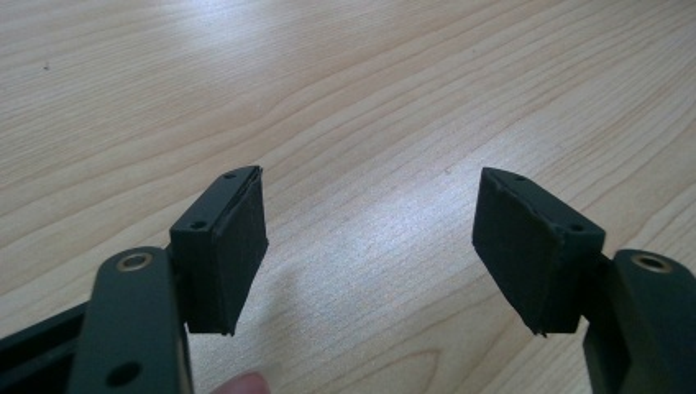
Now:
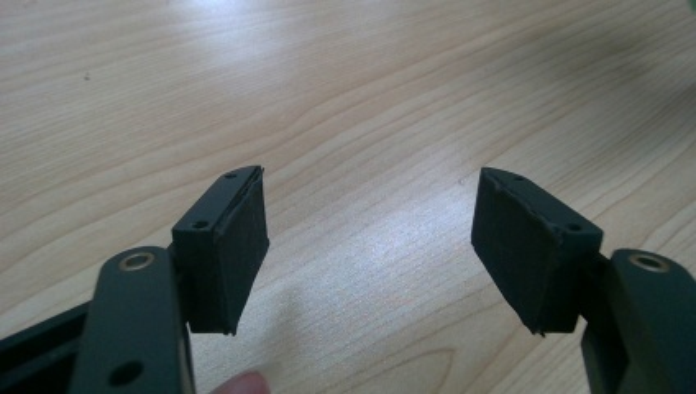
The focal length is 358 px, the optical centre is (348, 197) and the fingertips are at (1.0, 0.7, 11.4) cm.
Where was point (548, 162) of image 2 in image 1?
[540, 147]
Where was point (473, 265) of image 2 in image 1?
[460, 258]
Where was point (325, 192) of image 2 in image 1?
[303, 185]
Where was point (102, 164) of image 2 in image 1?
[63, 160]
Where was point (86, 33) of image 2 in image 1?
[45, 19]
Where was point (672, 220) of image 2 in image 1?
[669, 206]
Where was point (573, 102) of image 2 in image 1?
[565, 83]
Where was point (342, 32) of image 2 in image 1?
[322, 13]
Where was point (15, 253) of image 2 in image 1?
out of view
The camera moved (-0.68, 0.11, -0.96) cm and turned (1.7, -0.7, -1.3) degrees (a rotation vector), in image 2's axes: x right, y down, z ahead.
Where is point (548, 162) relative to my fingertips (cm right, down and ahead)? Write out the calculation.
Match in image 1: (540, 147)
Lens distortion: small
Without the rotation = (540, 147) rotated by (-1.7, 0.7, 1.3) degrees = (546, 162)
Parallax in x = 546 - 548 = -2 px, too small to triangulate
Depth ~ 17.1 cm
Right of the camera = (x - centre x) * depth / focal length = (548 - 348) * 17.1 / 358 = 9.6 cm
Down from the camera = (y - centre y) * depth / focal length = (162 - 197) * 17.1 / 358 = -1.7 cm
From the fingertips = (right, down, depth) - fingertips = (9.6, -1.7, 17.1) - (1.0, 0.7, 11.4) = (8.6, -2.4, 5.7) cm
Would the fingertips close on that exact spot? no
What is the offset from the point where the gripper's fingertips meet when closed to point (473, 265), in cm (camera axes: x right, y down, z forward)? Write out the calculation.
Match in image 1: (460, 258)
Lens distortion: small
Without the rotation = (460, 258) rotated by (-1.7, 0.7, 1.3) degrees = (464, 272)
Parallax in x = 464 - 473 = -9 px, too small to triangulate
Depth ~ 14.3 cm
Right of the camera = (x - centre x) * depth / focal length = (473 - 348) * 14.3 / 358 = 5.0 cm
Down from the camera = (y - centre y) * depth / focal length = (265 - 197) * 14.3 / 358 = 2.7 cm
From the fingertips = (right, down, depth) - fingertips = (5.0, 2.7, 14.3) - (1.0, 0.7, 11.4) = (4.0, 2.0, 2.9) cm
Would the fingertips close on that exact spot? no
